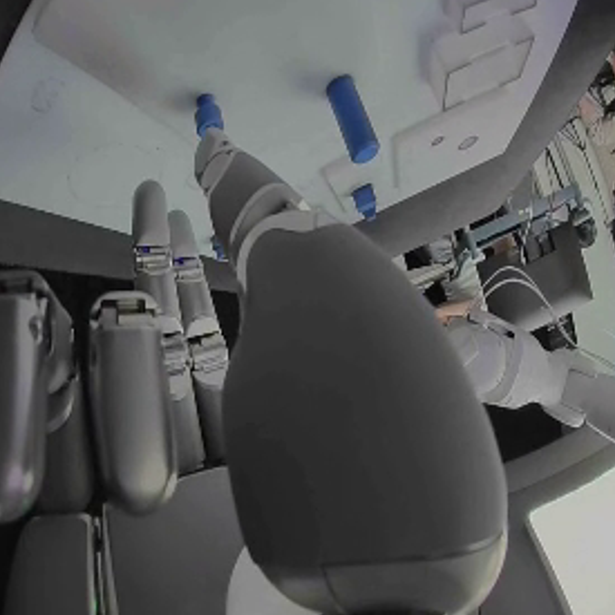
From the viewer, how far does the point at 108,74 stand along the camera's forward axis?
94 mm

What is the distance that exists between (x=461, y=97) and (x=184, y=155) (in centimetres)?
19.3

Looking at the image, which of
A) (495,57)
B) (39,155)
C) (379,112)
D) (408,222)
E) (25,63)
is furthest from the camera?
(408,222)

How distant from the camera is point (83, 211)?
176mm

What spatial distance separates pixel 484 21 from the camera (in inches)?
5.01

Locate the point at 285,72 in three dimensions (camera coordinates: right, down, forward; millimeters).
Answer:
(-9, -99, 140)

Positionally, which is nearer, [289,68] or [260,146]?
[289,68]

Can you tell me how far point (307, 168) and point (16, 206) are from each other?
22.6 centimetres

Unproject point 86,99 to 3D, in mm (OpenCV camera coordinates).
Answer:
(-106, -82, 106)

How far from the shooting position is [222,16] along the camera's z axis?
98 millimetres

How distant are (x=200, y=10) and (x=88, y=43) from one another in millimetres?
46

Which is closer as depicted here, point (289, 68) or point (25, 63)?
point (25, 63)

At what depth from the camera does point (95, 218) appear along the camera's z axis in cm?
18.9

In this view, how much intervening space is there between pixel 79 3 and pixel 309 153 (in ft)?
0.583

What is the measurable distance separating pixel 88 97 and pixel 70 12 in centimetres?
5.0

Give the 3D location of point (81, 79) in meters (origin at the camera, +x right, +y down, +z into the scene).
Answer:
(-0.101, -0.085, 0.096)

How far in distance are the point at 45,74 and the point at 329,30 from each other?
137 mm

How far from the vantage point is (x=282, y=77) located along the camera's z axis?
0.142 m

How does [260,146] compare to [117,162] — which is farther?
[260,146]

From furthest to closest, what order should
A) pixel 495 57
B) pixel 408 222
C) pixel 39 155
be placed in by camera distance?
pixel 408 222
pixel 495 57
pixel 39 155

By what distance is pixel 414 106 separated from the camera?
0.208 m

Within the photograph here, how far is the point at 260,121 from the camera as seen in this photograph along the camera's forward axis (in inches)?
6.60

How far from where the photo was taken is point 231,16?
0.327ft
